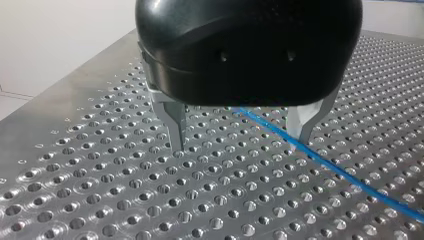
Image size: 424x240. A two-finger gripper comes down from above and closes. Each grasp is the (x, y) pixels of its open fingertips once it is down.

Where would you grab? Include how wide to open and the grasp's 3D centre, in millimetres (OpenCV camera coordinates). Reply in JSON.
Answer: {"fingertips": [[318, 173], [321, 152]], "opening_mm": 30, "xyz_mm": [86, 28, 252]}

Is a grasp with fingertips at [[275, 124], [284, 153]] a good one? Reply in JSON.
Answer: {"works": false, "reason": "slips"}

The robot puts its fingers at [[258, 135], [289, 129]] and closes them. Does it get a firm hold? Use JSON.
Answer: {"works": true}

